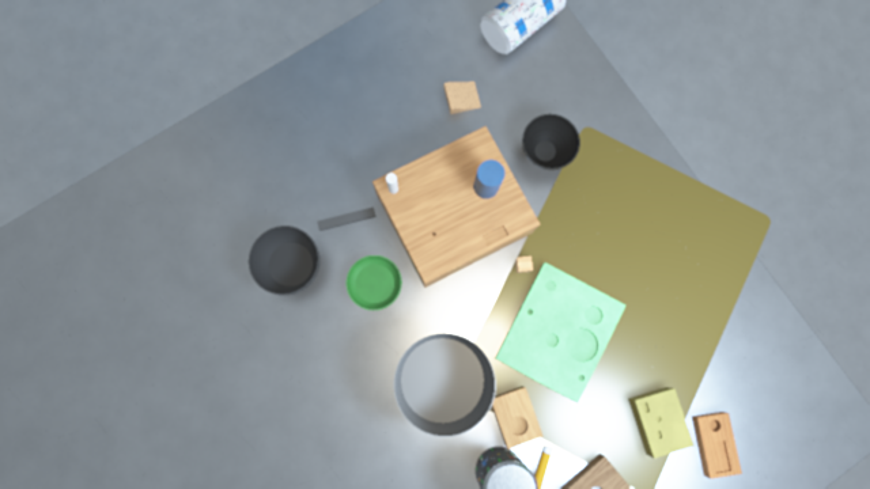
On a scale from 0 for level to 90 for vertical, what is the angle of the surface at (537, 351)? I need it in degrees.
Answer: 1
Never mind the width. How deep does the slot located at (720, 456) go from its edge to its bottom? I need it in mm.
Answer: 6
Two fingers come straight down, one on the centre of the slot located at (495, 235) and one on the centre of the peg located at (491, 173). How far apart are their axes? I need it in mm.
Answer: 70
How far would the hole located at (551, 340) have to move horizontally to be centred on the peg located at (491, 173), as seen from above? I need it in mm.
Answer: 230
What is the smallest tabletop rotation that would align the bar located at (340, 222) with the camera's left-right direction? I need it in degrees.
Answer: 15
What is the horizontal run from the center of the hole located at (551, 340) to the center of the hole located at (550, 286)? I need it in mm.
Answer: 77
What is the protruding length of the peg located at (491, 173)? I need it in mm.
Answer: 66
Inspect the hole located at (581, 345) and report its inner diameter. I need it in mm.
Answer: 47
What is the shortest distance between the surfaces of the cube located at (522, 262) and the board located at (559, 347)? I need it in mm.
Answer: 11
